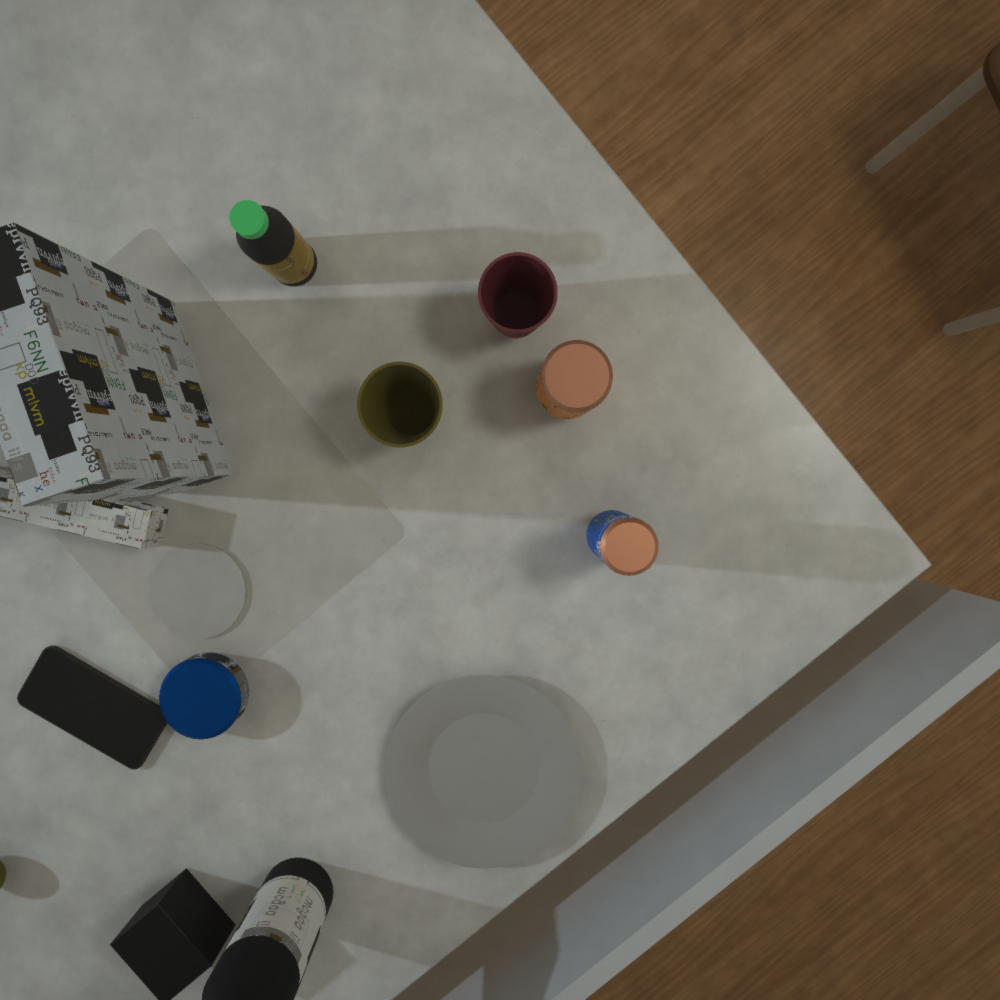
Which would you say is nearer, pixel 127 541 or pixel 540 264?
pixel 540 264

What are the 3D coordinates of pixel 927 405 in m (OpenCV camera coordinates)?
(0.910, -0.201, 1.785)

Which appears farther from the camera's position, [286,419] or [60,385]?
[286,419]

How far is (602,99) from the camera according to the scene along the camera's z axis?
176.0 centimetres

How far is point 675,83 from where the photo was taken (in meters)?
1.76

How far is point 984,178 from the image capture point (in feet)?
5.79

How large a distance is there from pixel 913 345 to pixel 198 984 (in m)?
1.71

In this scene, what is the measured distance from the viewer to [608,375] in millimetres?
761

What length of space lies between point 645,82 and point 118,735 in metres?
1.59

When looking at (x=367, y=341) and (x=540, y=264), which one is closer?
(x=540, y=264)

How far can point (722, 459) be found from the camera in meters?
0.89

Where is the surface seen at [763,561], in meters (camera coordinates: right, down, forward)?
(0.280, 0.065, 0.890)

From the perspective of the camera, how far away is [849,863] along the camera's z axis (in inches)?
71.89

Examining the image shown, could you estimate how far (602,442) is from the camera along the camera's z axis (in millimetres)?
886

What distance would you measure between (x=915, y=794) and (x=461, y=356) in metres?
1.54

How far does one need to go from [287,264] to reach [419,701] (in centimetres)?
46.0

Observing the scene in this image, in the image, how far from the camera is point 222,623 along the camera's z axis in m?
0.89

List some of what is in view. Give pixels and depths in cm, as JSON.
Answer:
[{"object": "phone", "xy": [92, 707], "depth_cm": 89.1}, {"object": "cup", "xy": [517, 293], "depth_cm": 87.5}]
